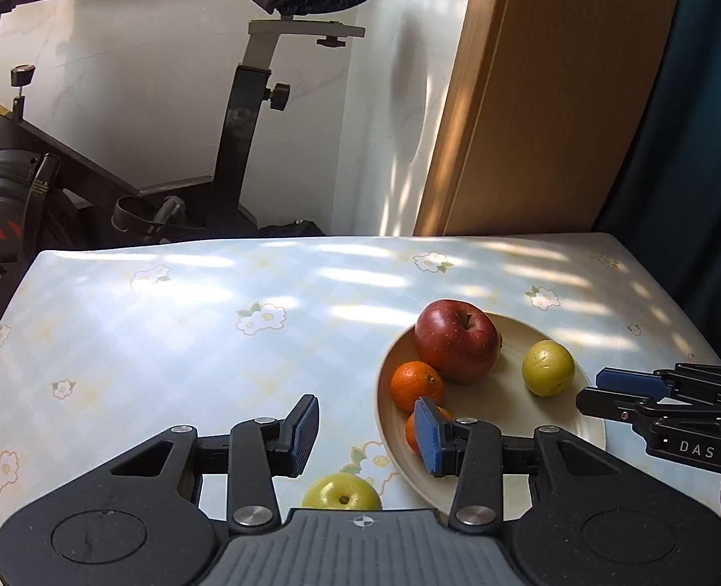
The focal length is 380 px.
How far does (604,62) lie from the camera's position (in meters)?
0.349

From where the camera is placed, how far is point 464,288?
15.58 inches

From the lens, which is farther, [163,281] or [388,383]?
[163,281]

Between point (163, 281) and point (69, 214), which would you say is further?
point (69, 214)

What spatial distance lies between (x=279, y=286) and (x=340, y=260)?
0.251 feet

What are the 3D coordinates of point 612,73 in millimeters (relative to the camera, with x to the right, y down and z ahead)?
(338, -305, 362)

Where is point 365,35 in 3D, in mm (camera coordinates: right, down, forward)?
(9, -571, 696)

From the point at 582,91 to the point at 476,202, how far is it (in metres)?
0.222

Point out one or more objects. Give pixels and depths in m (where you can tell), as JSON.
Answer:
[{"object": "plate", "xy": [498, 413], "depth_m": 0.280}, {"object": "table", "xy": [194, 337], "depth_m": 0.303}, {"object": "green apple", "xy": [342, 494], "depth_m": 0.189}, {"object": "tangerine", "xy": [411, 431]}, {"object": "wooden panel", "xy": [549, 99], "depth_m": 0.383}]

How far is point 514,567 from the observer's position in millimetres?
44

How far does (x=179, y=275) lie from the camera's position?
35.7cm

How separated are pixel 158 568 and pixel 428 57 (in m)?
0.596

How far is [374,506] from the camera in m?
0.188

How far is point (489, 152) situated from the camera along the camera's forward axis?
0.429 m

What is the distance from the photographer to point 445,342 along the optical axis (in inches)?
10.33

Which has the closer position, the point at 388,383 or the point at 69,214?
the point at 388,383

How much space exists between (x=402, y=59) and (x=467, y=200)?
0.298 meters

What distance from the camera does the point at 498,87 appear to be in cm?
36.7
